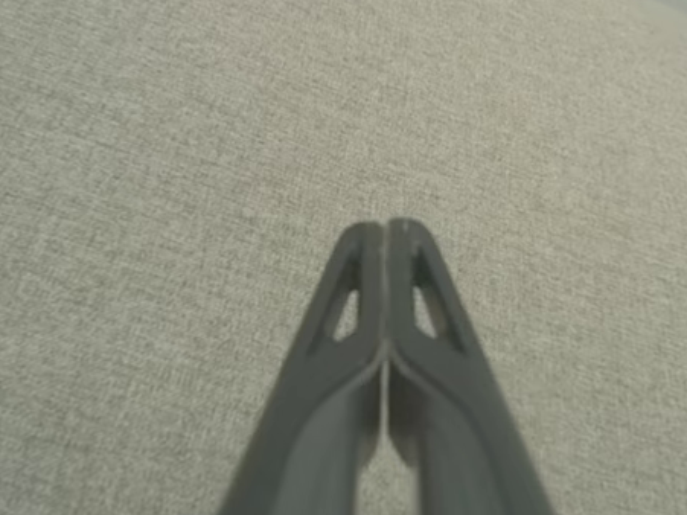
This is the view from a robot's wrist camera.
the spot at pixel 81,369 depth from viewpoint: 16.3 centimetres.
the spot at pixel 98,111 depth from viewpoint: 20.3 centimetres.
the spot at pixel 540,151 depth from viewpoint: 26.0 centimetres.
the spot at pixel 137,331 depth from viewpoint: 17.1 centimetres.
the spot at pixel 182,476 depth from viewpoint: 15.8 centimetres.
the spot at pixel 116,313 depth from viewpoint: 17.2 centimetres.
